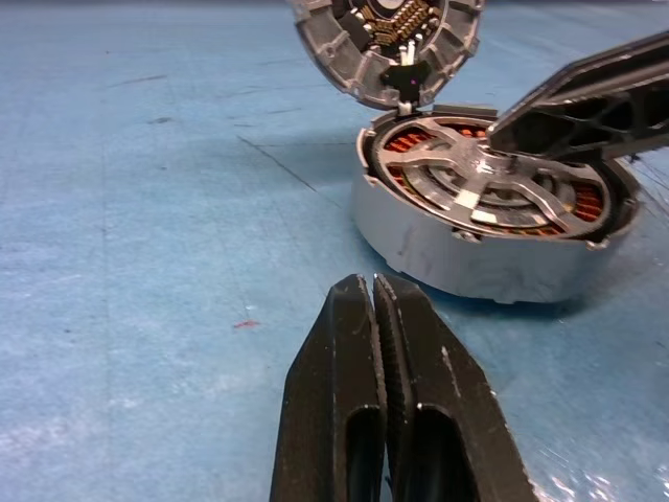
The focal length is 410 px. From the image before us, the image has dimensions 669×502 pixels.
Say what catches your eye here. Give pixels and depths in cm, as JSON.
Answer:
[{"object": "motor housing", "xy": [460, 257], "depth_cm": 12.2}]

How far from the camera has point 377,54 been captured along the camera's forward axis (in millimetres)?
163

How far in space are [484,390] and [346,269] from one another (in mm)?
86

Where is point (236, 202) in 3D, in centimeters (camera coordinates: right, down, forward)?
(-4.1, -2.0, 17.2)

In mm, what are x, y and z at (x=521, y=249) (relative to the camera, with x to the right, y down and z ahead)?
(53, 0, 116)

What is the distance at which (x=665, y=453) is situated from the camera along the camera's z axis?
10.4 cm

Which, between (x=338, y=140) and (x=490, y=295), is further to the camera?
(x=338, y=140)

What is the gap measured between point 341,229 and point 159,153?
0.336ft

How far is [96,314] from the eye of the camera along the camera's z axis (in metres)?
0.124

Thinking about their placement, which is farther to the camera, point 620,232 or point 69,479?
point 620,232

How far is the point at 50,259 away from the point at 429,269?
128 mm

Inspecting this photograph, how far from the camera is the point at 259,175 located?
0.190 m

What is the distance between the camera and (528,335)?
130 millimetres

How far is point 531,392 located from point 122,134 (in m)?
0.216

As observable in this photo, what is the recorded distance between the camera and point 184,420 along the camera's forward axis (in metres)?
0.101

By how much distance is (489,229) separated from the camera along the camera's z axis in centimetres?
12.3

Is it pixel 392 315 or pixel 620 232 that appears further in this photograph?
pixel 620 232

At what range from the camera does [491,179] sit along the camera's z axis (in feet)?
0.458
